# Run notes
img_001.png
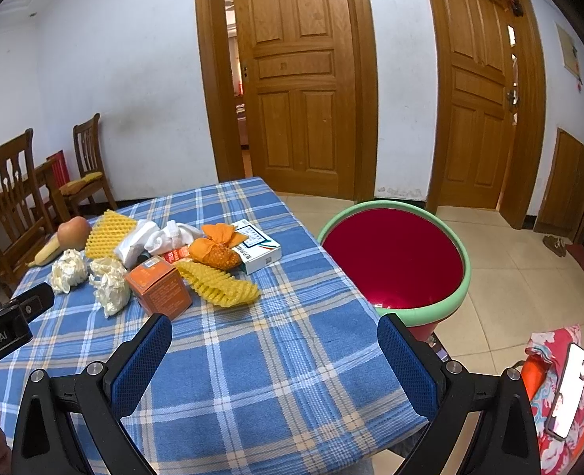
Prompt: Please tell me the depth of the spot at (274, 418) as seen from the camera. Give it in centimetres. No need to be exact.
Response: About 14 cm.

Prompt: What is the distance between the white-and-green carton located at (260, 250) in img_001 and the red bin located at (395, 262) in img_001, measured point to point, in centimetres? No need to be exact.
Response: About 31 cm.

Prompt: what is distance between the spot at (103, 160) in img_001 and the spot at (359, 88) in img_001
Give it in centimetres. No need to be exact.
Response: About 196 cm.

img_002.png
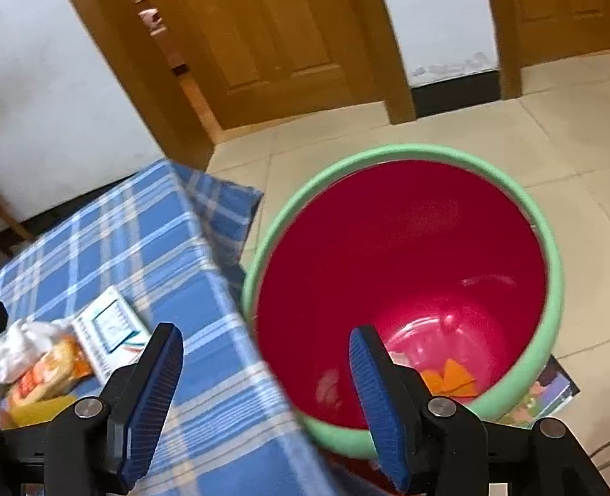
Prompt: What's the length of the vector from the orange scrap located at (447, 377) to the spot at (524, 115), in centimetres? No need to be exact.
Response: About 113 cm.

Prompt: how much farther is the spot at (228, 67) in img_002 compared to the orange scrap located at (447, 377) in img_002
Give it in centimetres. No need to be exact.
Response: About 111 cm.

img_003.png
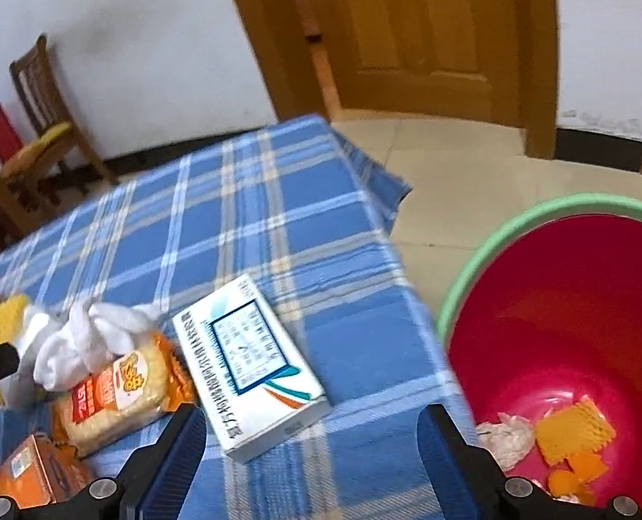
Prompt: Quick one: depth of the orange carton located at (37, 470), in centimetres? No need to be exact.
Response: About 11 cm.

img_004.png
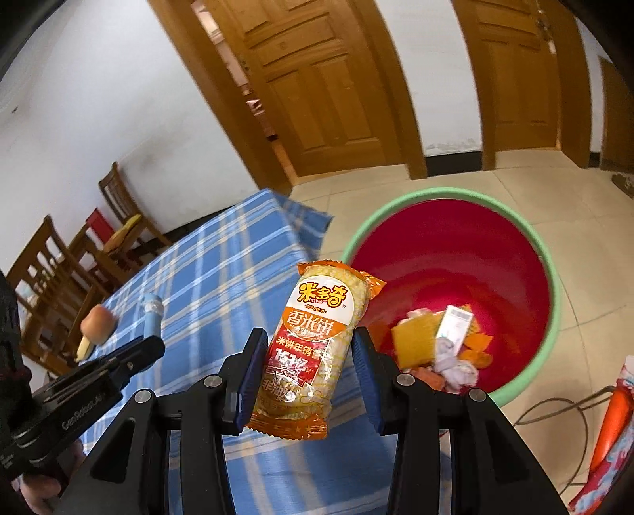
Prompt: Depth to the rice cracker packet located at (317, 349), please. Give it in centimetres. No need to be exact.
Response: About 11 cm.

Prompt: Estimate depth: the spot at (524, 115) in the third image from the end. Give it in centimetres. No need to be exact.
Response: About 115 cm.

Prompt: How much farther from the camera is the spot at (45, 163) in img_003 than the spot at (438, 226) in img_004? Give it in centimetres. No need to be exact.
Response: 108 cm.

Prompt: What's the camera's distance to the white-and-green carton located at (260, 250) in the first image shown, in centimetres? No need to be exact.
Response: About 28 cm.

